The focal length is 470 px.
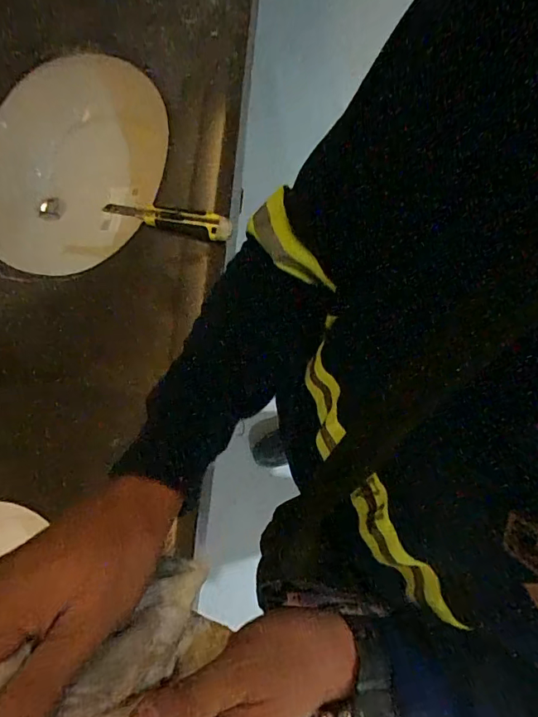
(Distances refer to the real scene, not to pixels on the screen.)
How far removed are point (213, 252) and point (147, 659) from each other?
0.602 metres

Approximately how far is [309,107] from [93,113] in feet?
1.487

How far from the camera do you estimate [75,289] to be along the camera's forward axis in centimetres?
76.1

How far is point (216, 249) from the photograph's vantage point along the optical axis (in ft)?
2.462

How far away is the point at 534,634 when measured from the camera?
29.9 centimetres

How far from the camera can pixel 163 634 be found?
0.259 m

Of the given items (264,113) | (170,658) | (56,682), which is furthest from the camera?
(264,113)

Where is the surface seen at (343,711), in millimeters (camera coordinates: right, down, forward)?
(42, 197, 260)

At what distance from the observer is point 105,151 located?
3.577ft

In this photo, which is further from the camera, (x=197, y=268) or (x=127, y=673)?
(x=197, y=268)

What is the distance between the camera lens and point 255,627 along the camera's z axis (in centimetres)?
26.7

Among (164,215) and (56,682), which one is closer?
(56,682)

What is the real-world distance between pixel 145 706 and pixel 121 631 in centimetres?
4.0

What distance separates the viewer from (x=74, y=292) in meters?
0.766

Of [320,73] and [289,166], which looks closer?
[320,73]

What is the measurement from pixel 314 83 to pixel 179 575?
2.981 feet

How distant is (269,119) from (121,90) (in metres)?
0.338

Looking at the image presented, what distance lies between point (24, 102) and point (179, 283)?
0.484 metres

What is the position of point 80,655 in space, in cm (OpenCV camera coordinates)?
(-9.4, 14.8, 23.4)

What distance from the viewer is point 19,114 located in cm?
90.5

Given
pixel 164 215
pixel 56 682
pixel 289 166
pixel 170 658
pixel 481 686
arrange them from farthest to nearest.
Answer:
pixel 289 166, pixel 164 215, pixel 481 686, pixel 170 658, pixel 56 682

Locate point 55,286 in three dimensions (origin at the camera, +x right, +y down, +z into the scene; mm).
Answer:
(-343, -115, 748)

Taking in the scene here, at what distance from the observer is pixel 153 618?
0.264 metres
